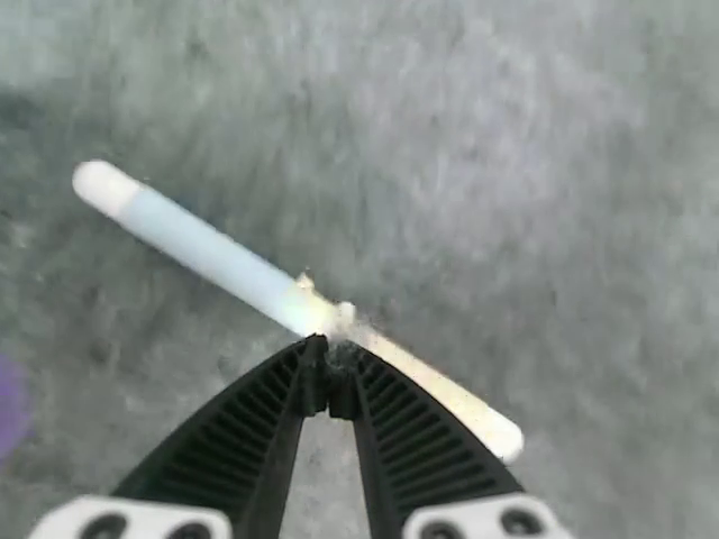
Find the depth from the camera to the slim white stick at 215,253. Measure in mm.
It's 137 millimeters away.
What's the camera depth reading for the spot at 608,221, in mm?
Its depth is about 146 millimeters.
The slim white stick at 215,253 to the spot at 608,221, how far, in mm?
That's roughly 111 millimeters.
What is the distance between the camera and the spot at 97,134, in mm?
That's 132 millimeters.
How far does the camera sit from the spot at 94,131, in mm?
Around 132 millimeters.
